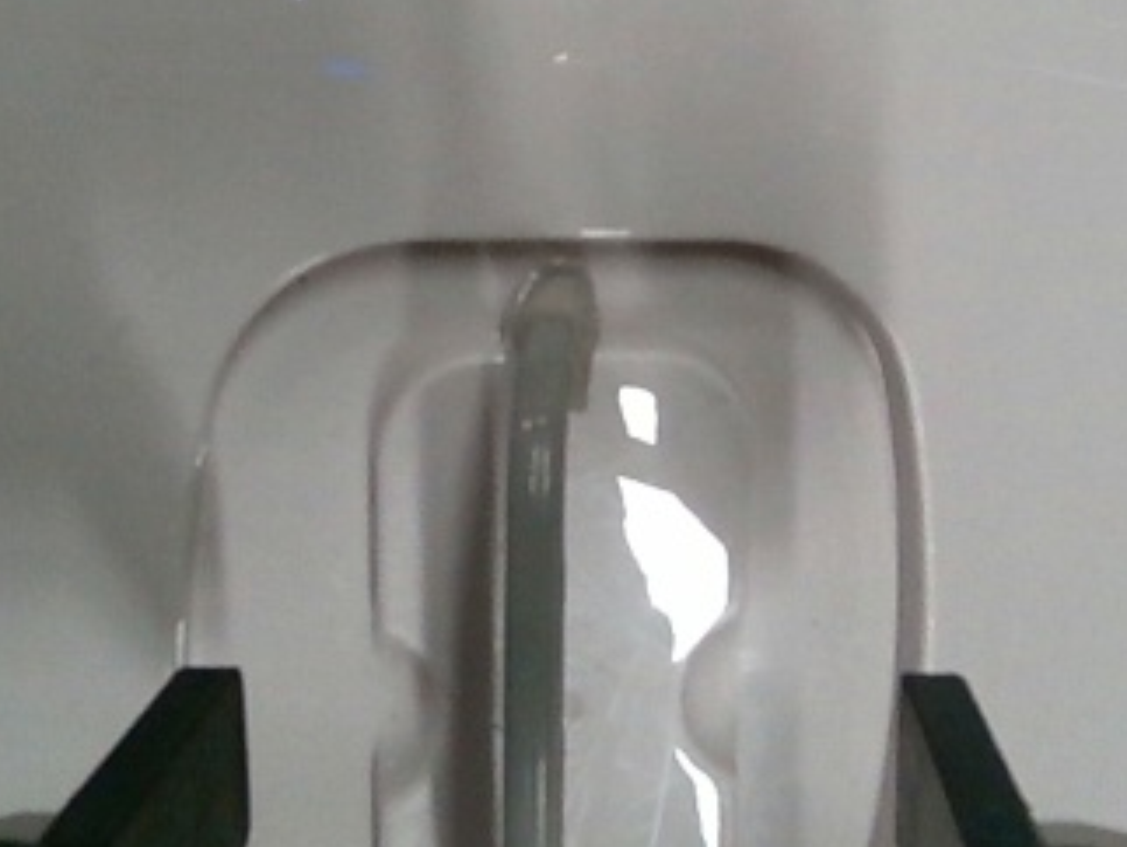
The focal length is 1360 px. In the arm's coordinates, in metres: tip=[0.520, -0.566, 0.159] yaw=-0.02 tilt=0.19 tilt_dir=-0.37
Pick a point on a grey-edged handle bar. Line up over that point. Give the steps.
Grey-edged handle bar: at (544, 523)
Where the gripper would land: (560, 723)
Gap right in the image ≈ -0.002 m
Gap up in the image ≈ 0.027 m
Image right, in the arm's axes = (cos(yaw), sin(yaw)) = (cos(-0.02), sin(-0.02)) = (1.000, -0.020)
Image up, in the arm's axes = (-sin(yaw), cos(yaw)) = (0.020, 1.000)
Move = gap right × image right + gap up × image up = -0.002 × (1.000, -0.020) + 0.027 × (0.020, 1.000) = (-0.001, 0.027) m
Goal = tip + move = (0.520, -0.566) + (-0.001, 0.027) = (0.519, -0.539) m
Length of the move = √((-0.001)² + 0.027²) = 0.027 m
Lined up before the move (within 0.02 m)? 0.027 ≥ 0.02, so no
